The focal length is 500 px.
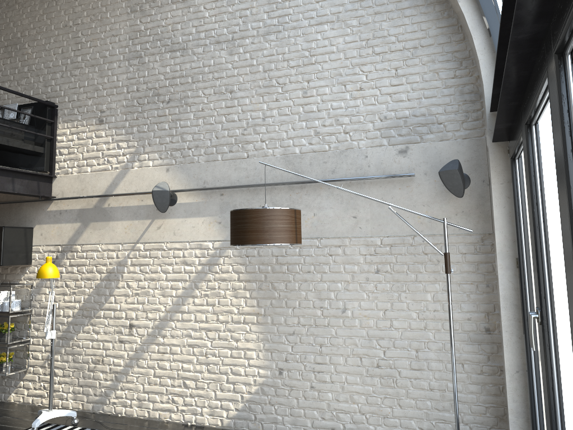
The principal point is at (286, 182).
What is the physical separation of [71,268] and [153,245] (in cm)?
108

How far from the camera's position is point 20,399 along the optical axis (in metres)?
5.44

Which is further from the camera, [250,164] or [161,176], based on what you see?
[161,176]

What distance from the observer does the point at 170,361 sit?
15.9 feet

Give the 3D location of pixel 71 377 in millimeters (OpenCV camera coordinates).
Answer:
(-2275, 2060, 5237)

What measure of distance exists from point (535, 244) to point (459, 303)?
5.53 ft

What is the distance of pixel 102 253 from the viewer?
5283 mm

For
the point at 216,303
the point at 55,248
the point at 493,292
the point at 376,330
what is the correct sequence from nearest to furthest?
1. the point at 493,292
2. the point at 376,330
3. the point at 216,303
4. the point at 55,248

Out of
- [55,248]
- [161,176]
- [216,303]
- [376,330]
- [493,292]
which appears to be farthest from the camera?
[55,248]

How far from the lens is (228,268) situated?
4.74 m

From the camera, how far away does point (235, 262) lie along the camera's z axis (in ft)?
15.5

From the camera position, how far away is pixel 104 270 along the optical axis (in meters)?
5.25

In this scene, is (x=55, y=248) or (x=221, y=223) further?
(x=55, y=248)

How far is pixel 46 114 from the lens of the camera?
222 inches

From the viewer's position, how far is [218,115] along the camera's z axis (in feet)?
16.3

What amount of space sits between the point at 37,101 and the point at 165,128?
61.7 inches

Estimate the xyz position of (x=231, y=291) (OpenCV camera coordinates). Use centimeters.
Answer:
(-52, 103, 471)

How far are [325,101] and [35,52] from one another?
376 centimetres

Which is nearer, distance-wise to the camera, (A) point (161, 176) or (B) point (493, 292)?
(B) point (493, 292)

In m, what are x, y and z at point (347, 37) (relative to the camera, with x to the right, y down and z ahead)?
(0.56, -1.34, 4.59)

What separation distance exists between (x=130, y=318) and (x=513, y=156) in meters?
3.90

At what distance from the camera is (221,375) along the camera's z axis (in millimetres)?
4632

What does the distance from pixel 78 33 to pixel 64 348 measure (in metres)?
3.55
